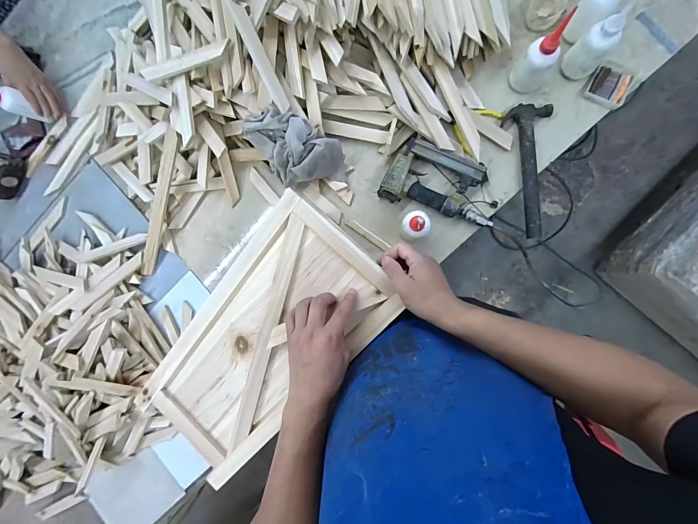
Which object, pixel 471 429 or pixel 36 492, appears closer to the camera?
pixel 471 429

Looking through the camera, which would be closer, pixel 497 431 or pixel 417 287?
pixel 497 431

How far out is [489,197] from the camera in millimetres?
641

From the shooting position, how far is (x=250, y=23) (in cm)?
54.1

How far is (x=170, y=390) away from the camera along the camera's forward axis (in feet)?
1.69

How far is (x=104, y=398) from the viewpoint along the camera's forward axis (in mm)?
708

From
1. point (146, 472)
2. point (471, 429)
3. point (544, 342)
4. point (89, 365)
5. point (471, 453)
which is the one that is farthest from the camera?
point (146, 472)

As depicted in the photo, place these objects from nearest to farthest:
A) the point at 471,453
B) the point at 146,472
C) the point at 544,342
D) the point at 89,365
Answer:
the point at 471,453 < the point at 544,342 < the point at 89,365 < the point at 146,472

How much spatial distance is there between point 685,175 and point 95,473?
2.19m

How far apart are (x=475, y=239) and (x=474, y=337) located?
3.171 feet

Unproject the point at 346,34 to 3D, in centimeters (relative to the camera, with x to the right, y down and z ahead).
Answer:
(-0.6, -44.7, 59.0)

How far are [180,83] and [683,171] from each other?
173.9 centimetres

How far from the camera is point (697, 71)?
1103 mm

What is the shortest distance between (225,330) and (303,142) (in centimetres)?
38.2

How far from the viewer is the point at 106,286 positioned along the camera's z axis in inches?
28.50

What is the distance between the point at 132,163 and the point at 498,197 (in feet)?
2.83

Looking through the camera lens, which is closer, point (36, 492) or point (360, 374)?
point (360, 374)

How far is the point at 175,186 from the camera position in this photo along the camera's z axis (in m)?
0.72

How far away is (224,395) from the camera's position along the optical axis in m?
0.50

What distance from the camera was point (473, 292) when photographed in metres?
1.28

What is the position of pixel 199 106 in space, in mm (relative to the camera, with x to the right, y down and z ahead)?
(-300, -310, 600)

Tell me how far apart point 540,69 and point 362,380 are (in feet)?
2.07

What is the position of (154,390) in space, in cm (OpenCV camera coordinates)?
(-33.3, 21.9, 51.3)
